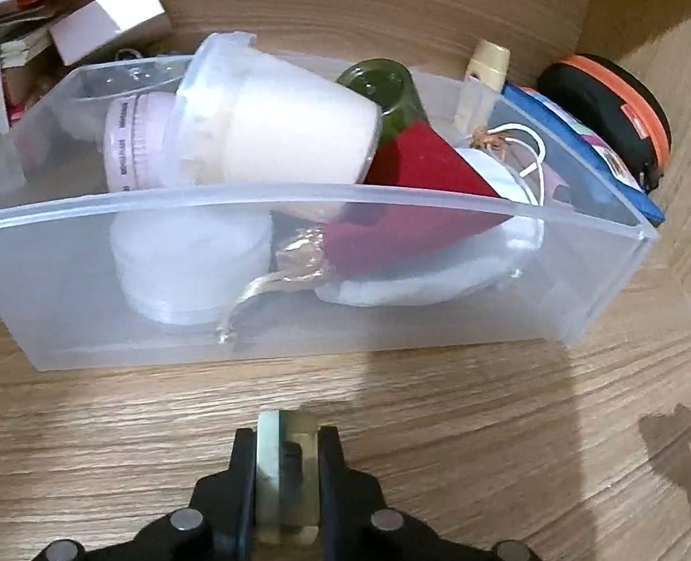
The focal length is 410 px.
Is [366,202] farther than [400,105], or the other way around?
[400,105]

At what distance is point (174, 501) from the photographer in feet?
0.341

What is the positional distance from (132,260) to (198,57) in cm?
7.1

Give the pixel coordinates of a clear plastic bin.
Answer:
(290,193)

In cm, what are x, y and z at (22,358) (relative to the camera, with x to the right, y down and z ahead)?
(-12.7, 2.7, 12.5)

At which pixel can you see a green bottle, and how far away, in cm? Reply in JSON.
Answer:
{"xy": [384, 88], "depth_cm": 17.9}

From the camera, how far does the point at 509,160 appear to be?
0.703 feet

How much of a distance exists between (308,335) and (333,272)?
32 mm

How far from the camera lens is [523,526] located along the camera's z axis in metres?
0.119

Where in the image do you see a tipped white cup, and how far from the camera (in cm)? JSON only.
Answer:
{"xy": [290, 125], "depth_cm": 12.8}

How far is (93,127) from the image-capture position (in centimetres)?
20.5

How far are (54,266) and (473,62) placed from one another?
39.1 cm

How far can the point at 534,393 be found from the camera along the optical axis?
0.547 feet

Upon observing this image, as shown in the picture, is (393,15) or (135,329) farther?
(393,15)

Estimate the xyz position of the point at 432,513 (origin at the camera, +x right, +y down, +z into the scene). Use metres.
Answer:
(0.031, 0.075, 0.119)

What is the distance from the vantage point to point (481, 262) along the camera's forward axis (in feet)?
0.448

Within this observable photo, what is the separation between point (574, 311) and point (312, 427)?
0.462ft

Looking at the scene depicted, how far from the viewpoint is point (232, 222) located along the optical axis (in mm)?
100

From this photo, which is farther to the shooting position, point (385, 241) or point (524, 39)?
point (524, 39)

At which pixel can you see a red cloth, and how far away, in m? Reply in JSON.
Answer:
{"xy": [418, 172], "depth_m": 0.161}

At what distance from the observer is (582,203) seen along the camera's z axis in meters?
0.179
